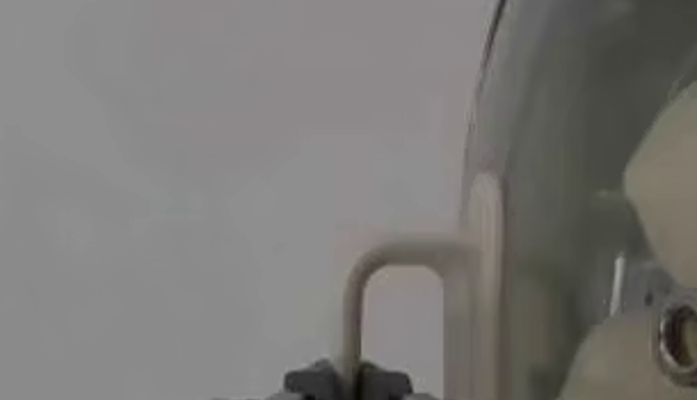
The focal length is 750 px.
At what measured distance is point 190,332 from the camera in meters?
0.464

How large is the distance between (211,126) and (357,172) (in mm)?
100

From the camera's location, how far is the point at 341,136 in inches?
19.65

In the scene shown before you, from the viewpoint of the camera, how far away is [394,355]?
19.33 inches

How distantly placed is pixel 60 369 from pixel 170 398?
6.9cm

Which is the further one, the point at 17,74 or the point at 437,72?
the point at 437,72

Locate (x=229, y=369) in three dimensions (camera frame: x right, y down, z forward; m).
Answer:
(-0.075, 0.105, 0.466)

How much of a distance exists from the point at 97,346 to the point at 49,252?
6.6 cm

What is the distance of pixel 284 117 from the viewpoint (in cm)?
49.3

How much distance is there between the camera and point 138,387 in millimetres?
455

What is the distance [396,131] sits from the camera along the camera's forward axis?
0.507 meters

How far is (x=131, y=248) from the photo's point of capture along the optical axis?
1.525 feet

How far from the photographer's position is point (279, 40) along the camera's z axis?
0.500m

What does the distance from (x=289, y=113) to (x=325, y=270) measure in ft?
0.347

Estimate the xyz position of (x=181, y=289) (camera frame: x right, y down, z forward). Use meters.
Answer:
(-0.105, 0.056, 0.467)

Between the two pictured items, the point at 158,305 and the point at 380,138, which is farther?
the point at 380,138

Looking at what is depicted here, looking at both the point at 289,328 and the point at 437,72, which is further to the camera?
the point at 437,72
